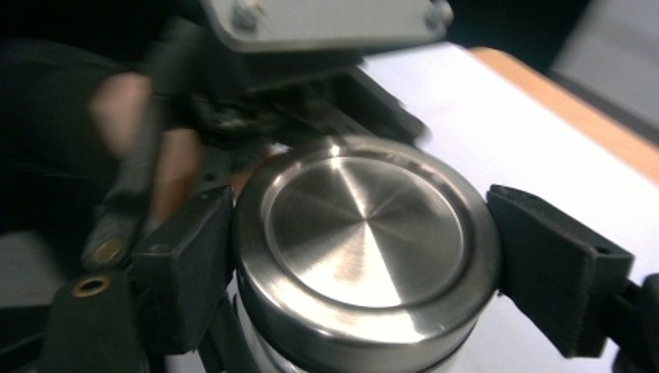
1. Camera-to-brushed-steel lid at (361, 233) range?
1: 8.4 centimetres 2: 15.2 centimetres
1: 8.4 centimetres
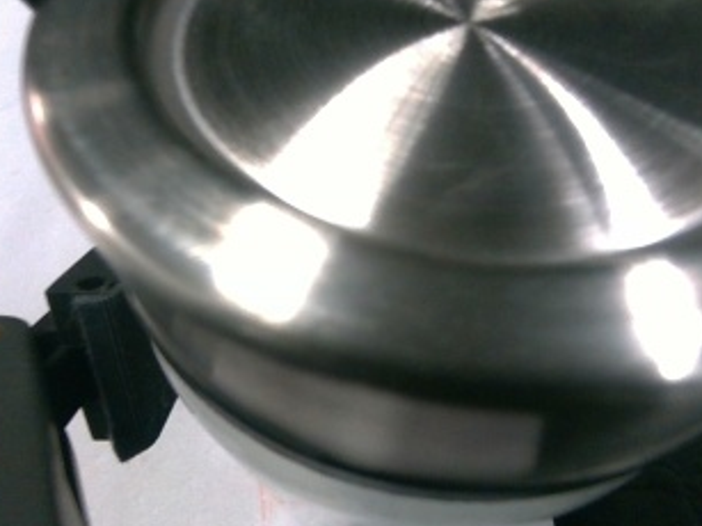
2. Camera-to-point (179, 433) range?
1: 10.0 centimetres 2: 80.1 centimetres 3: 20.1 centimetres 4: 40.1 centimetres
3: 20.1 centimetres
